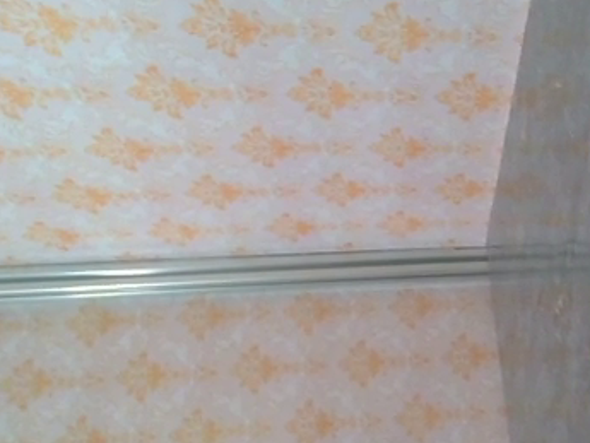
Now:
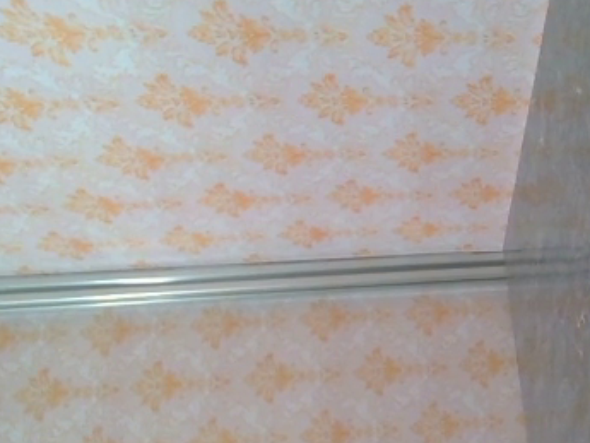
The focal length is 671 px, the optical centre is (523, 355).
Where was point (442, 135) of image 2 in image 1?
[426, 131]
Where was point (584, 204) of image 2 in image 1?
[562, 194]
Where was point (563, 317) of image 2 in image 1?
[542, 305]
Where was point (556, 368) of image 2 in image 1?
[536, 355]
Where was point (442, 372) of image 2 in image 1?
[425, 364]
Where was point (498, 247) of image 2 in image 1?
[480, 242]
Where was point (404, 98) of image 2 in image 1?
[390, 93]
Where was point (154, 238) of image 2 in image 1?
[141, 230]
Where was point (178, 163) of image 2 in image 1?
[167, 154]
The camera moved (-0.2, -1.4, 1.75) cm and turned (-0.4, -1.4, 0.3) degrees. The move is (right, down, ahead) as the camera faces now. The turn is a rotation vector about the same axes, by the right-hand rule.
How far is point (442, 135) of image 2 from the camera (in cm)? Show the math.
In image 1: (426, 131)
Lens distortion: small
Without the rotation = (426, 131) rotated by (0.4, 1.4, -0.3) degrees = (441, 127)
Disparity in y = 127 - 135 = -8 px, too small to triangulate
Depth by eye ~ 60.7 cm
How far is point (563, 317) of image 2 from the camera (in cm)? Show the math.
In image 1: (542, 305)
Lens distortion: small
Without the rotation = (542, 305) rotated by (0.4, 1.4, -0.3) degrees = (558, 300)
Disparity in y = 300 - 317 = -17 px
Pixels from centre = 300 - 355 = -55 px
Depth = (focal length * move down - pixels from centre * move ahead) / disparity = (671 * (-1.4) - (-55) * 1.75) / (-17) = (-939.4 - (-96.25)) / (-17) = -843.15 / (-17) = 49.6 cm
